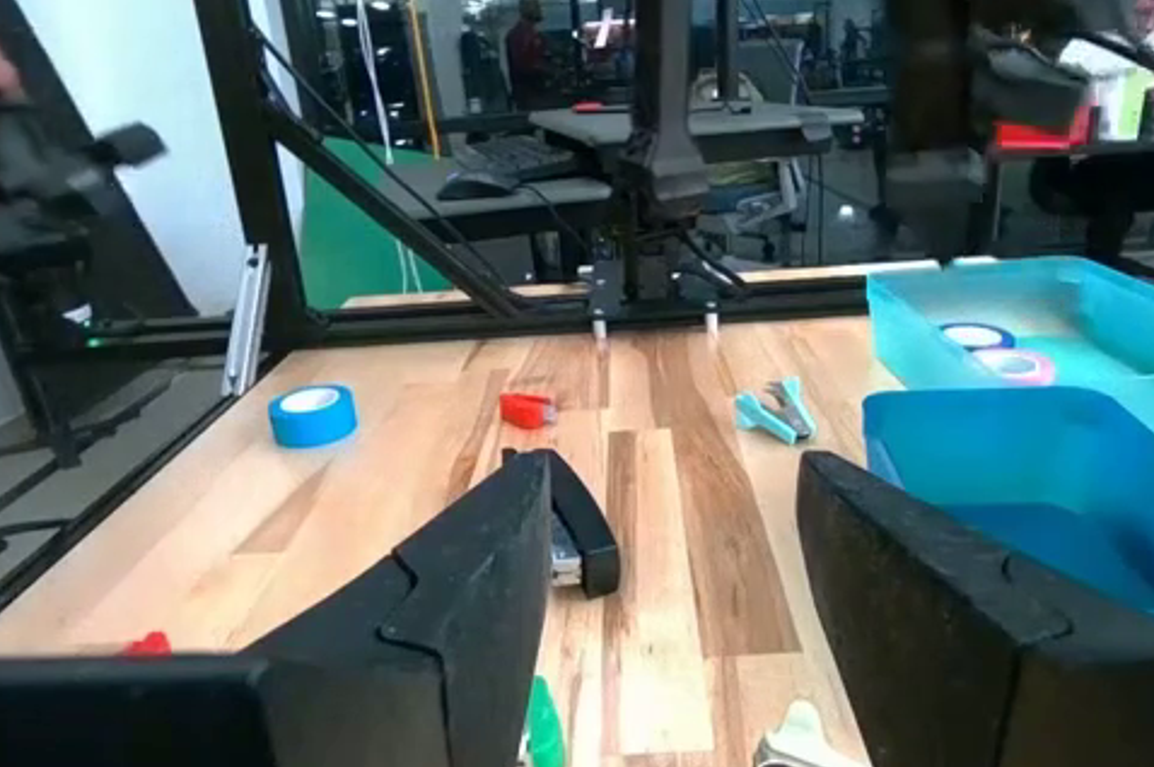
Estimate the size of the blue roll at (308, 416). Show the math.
Physical span ≈ 5.9 cm
Opposite edges: (270, 423), (354, 409)
Apparent span = sqrt((354 - 270)^2 + (423 - 409)^2) = 85 px
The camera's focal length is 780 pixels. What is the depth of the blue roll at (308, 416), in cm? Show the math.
Distance = focal length * physical span / apparent span = 780 * 5.9 / 85 = 54.1 cm
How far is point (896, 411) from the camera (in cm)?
42.4
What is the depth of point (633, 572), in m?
0.401
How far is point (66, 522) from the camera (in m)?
0.480
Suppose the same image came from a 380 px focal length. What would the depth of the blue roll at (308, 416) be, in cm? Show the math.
Distance = focal length * physical span / apparent span = 380 * 5.9 / 85 = 26.4 cm
